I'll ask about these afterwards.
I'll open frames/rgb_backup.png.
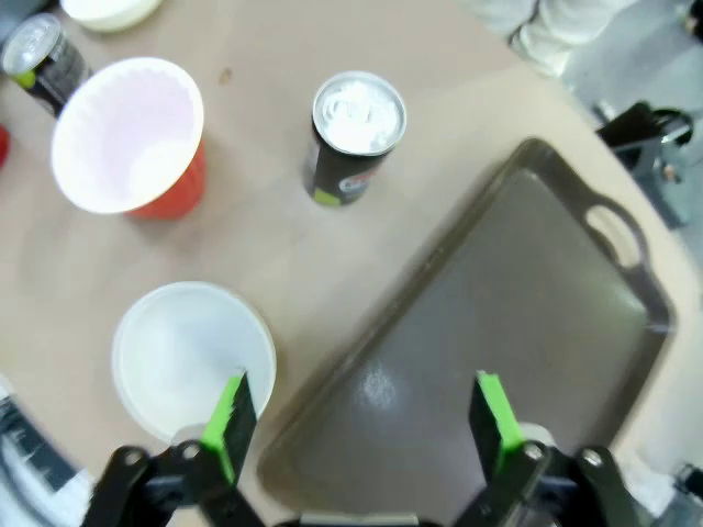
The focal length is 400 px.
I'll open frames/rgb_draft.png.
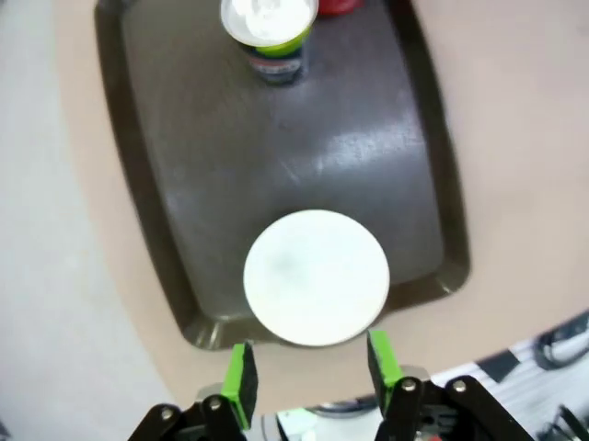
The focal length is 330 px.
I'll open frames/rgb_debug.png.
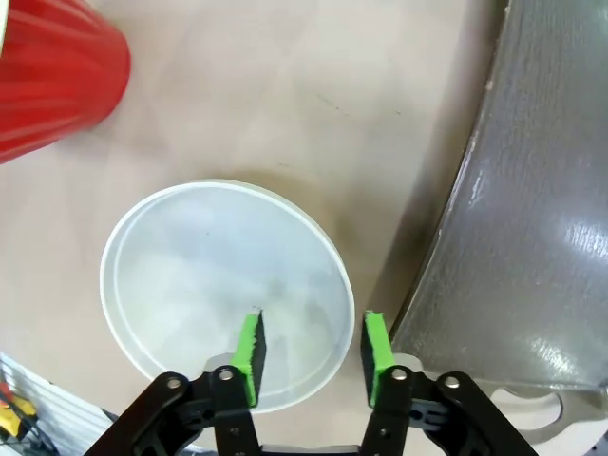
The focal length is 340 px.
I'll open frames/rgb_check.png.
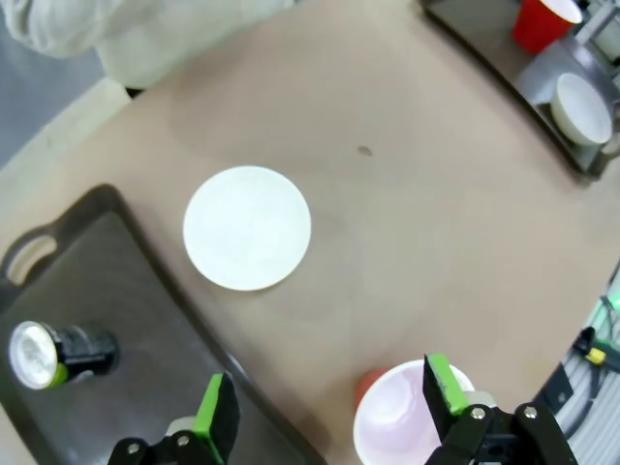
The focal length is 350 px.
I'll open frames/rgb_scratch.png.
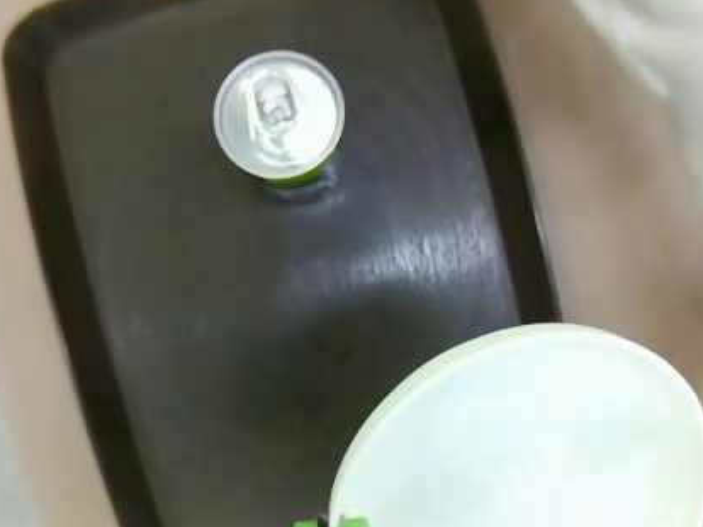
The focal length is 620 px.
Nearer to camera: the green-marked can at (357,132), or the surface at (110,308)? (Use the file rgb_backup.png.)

the green-marked can at (357,132)

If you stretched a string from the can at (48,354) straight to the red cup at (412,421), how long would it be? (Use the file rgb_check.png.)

31.9 centimetres

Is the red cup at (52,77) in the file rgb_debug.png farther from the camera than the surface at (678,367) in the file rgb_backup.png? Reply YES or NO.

NO

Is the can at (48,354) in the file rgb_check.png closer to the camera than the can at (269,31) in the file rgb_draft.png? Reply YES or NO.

NO

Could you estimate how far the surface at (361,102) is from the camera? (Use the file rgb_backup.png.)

20.4 centimetres

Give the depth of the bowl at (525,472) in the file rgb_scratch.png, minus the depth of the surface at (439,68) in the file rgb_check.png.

-26.9 centimetres

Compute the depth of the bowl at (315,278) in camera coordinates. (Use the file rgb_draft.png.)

23.7 centimetres

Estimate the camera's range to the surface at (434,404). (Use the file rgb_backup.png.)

31.6 centimetres

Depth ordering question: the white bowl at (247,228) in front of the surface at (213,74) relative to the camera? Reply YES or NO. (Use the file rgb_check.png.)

YES

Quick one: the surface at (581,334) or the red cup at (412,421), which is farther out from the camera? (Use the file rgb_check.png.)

the surface at (581,334)

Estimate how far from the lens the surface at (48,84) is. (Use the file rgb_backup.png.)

20.1 centimetres

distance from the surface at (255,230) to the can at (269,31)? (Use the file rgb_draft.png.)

18.0 centimetres

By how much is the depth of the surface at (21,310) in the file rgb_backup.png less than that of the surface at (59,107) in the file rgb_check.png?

102.8 centimetres

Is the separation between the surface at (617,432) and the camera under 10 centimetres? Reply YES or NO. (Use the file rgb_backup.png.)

NO

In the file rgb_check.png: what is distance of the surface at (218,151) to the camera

36.7 centimetres

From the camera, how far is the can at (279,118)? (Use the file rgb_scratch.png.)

23.8 centimetres

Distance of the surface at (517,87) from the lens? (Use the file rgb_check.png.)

42.3 centimetres

